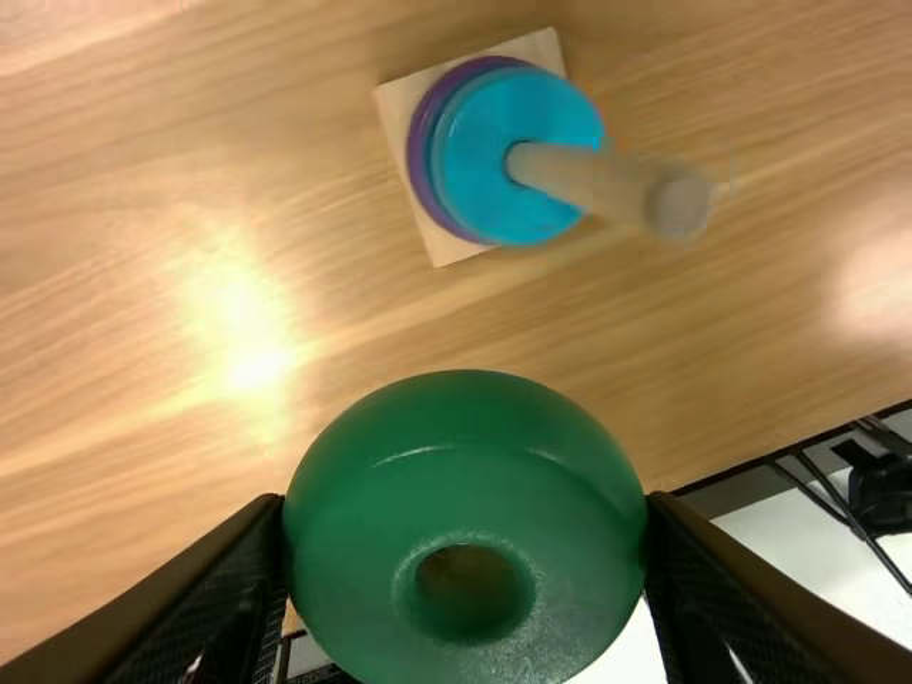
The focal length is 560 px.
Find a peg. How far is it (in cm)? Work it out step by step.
Location: (592, 183)
Endpoints: (598, 217), (618, 151)
Size in pixels = sqrt((618 - 598)**2 + (217 - 151)**2) = 69 px
Physical size ~ 1.5 cm
Depth = focal length * physical size / size in pixels = 560 * 1.5 / 69 = 12.2 cm
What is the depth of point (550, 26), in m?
0.25
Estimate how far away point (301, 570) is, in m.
0.08
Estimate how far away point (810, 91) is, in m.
0.28
